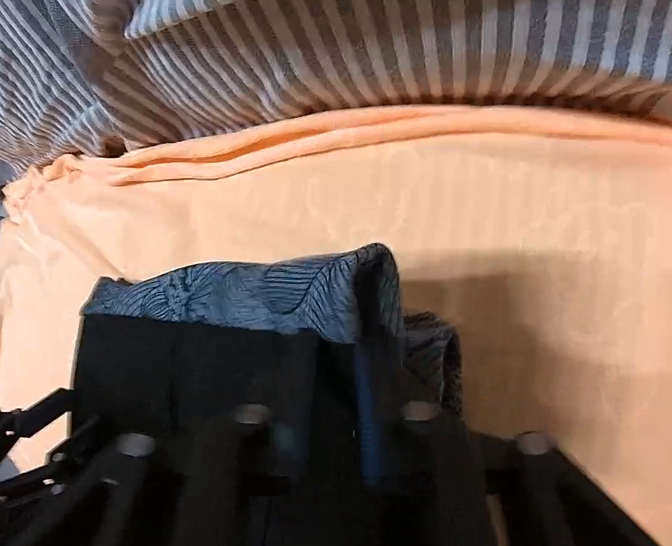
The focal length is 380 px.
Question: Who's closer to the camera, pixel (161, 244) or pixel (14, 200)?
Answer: pixel (161, 244)

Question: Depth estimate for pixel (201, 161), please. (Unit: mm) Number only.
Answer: 285

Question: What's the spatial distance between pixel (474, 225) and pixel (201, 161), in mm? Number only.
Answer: 216

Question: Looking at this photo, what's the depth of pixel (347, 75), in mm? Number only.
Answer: 183

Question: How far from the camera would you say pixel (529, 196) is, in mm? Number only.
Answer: 183

